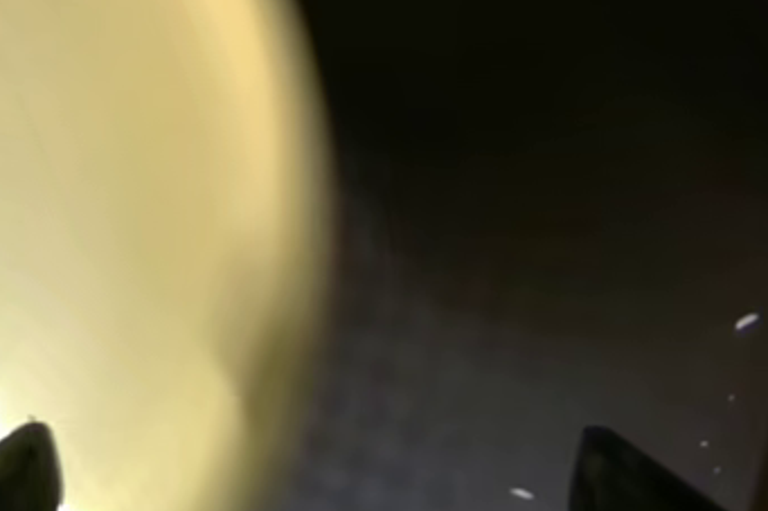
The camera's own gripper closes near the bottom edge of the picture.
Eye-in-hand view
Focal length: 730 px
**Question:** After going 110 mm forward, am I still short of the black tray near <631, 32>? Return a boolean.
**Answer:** true

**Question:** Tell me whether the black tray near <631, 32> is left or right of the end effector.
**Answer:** right

